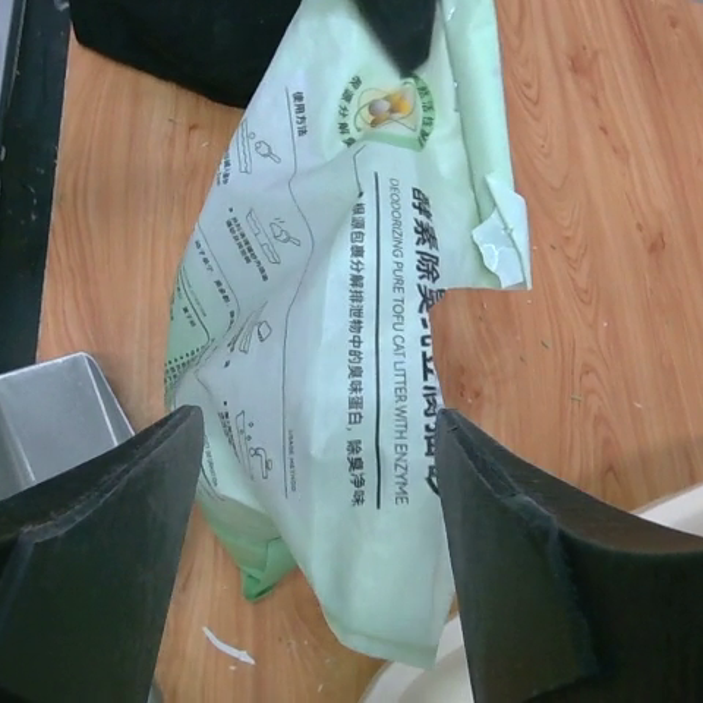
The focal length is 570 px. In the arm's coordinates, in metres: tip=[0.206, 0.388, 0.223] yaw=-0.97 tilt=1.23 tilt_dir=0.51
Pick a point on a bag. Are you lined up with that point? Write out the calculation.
Bag: pixel (363, 198)
Spot straight below the gripper: (290, 449)
Offset right in the image ~ 0.021 m
Offset up in the image ~ 0.089 m
Image right, in the arm's axes = (cos(yaw), sin(yaw)) = (cos(-0.97), sin(-0.97)) = (0.565, -0.825)
Image up, in the arm's axes = (-sin(yaw), cos(yaw)) = (0.825, 0.565)
Move = offset right * image right + offset up * image up = 0.021 * (0.565, -0.825) + 0.089 * (0.825, 0.565) = (0.085, 0.033) m
Target = tip + move = (0.206, 0.388) + (0.085, 0.033) = (0.291, 0.421) m
Distance to move = sqrt(0.085**2 + 0.033**2) = 0.091 m
Lined up (within 0.02 m)? 0.091 >= 0.02, so no
